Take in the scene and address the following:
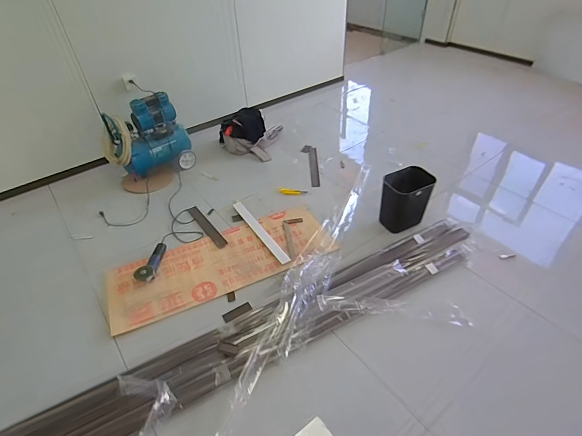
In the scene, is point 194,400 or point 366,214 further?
point 366,214

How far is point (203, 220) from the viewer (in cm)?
227.4

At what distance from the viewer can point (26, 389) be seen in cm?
161.3

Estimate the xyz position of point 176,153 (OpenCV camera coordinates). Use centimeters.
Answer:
(-88.8, -49.5, 268.1)

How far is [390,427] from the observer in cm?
138.4

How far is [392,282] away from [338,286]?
295 mm

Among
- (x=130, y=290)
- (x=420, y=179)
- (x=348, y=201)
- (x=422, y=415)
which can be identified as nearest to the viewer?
(x=422, y=415)

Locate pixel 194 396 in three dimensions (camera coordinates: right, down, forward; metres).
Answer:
(-0.385, 0.715, 1.393)

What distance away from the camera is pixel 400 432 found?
4.471 ft

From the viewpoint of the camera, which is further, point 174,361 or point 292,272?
point 292,272

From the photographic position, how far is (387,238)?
221.0 cm

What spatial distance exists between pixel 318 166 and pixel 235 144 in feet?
2.343

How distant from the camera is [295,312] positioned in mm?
1641

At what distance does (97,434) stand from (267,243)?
1.188m

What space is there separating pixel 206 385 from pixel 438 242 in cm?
157.4

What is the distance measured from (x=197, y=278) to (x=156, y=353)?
453 mm

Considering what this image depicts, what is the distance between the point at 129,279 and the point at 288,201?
44.60 inches

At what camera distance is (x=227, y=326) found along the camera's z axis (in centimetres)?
163.4

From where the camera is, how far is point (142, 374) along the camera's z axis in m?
1.524

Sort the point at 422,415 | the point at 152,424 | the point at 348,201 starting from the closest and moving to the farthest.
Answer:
the point at 152,424
the point at 422,415
the point at 348,201

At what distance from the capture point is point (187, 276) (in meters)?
1.960

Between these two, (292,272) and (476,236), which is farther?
(476,236)

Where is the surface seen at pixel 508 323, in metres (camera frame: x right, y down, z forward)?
(1.139, 0.554, 1.821)
